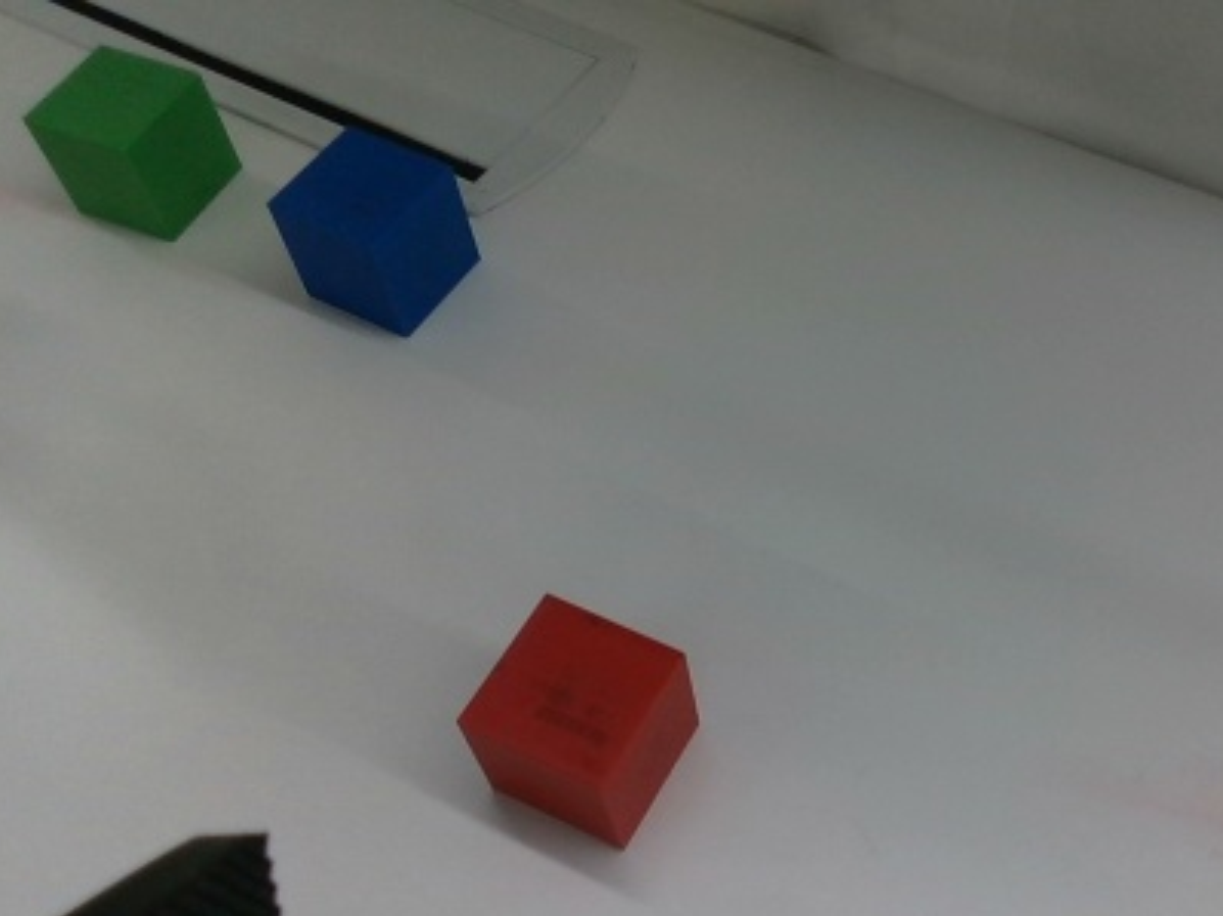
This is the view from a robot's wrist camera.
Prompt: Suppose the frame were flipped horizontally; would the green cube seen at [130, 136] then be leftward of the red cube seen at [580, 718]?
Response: No.

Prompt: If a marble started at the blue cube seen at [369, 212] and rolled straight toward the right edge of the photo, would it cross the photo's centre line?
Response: Yes.

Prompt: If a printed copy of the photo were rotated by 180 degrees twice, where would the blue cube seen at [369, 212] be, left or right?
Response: Left.

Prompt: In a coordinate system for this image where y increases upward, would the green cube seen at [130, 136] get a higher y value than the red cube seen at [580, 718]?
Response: Yes.

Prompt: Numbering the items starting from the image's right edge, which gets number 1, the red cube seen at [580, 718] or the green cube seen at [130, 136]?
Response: The red cube.

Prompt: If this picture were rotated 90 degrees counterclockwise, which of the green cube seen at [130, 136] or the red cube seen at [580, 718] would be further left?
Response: The green cube.

